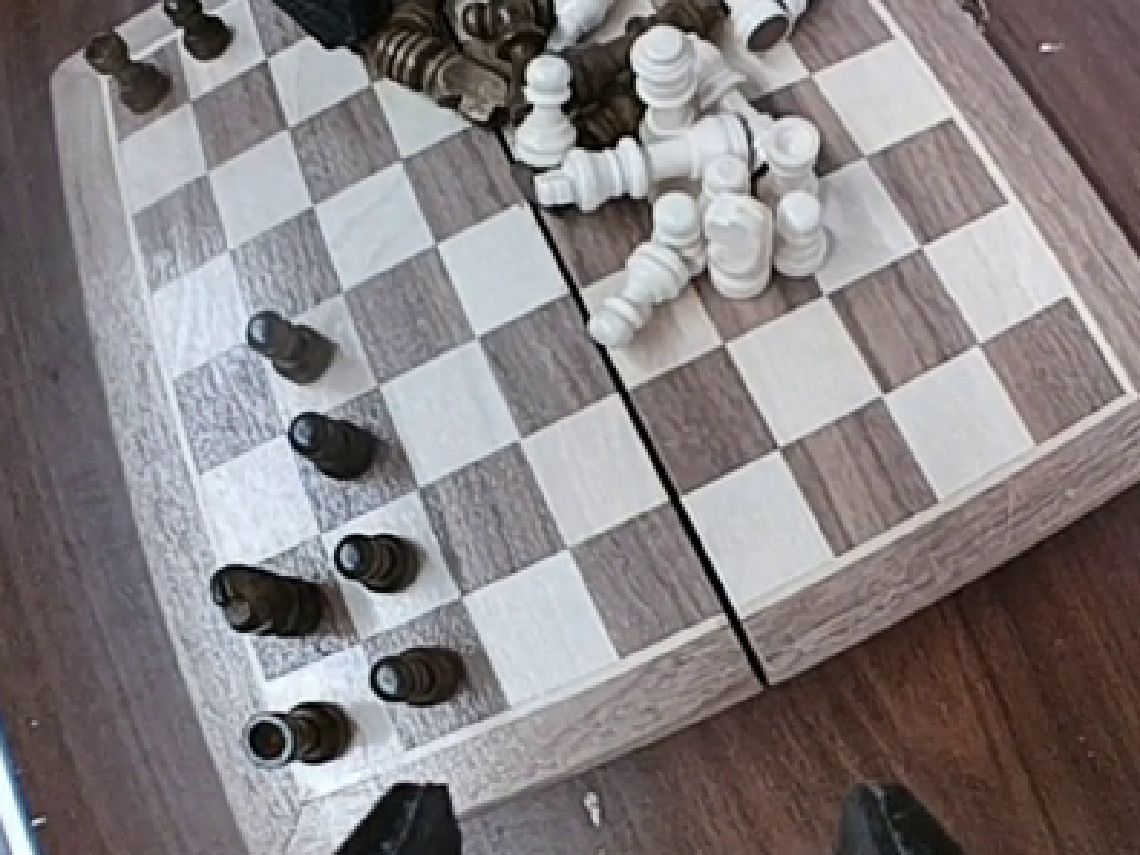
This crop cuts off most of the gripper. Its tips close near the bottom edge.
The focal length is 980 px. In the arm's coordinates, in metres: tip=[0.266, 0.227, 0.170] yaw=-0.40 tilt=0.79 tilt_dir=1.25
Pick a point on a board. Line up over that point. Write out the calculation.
Board: pixel (669, 522)
Where the gripper would land: (697, 743)
Error right in the image ~ -0.004 m
Error up in the image ~ 0.056 m
Image right, in the arm's axes = (cos(yaw), sin(yaw)) = (cos(-0.40), sin(-0.40)) = (0.921, -0.389)
Image up, in the arm's axes = (-sin(yaw), cos(yaw)) = (0.389, 0.921)
Move = error right * image right + error up * image up = -0.004 * (0.921, -0.389) + 0.056 * (0.389, 0.921) = (0.018, 0.053) m
Target = tip + move = (0.266, 0.227) + (0.018, 0.053) = (0.284, 0.280) m
Length of the move = sqrt(0.018**2 + 0.053**2) = 0.056 m
Lined up already (within 0.02 m)? 0.056 >= 0.02, so no
